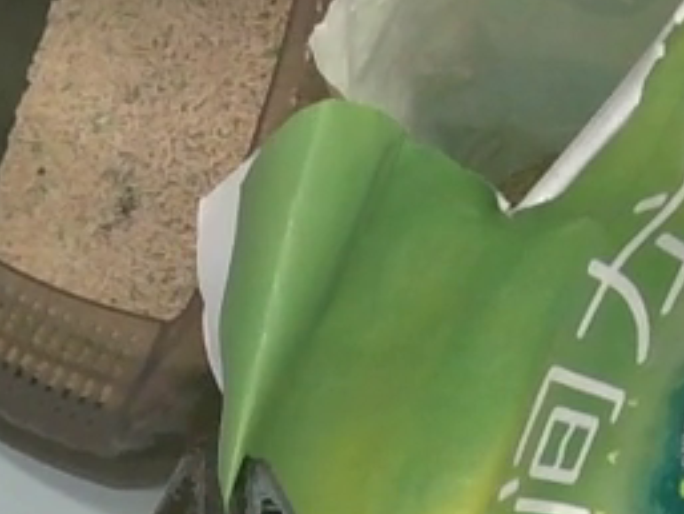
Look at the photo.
Along the viewing direction, how far away is the point at (427, 46)?
0.221 metres
Along the viewing direction, how far away is the point at (477, 214)?
0.198 metres
Along the viewing direction, how far away is the point at (30, 376)?
0.442 metres
Along the viewing direction, how far away is the point at (453, 110)?
0.224 metres
Along the viewing direction, how far away is the point at (669, 62)?
0.206 metres
Along the viewing direction, how far away is the point at (251, 355)?
0.155 metres
I want to know how far the point at (115, 49) is from the camera.
0.554 metres
Measure the point at (30, 376) to the point at (477, 214), straight line.
0.299 metres
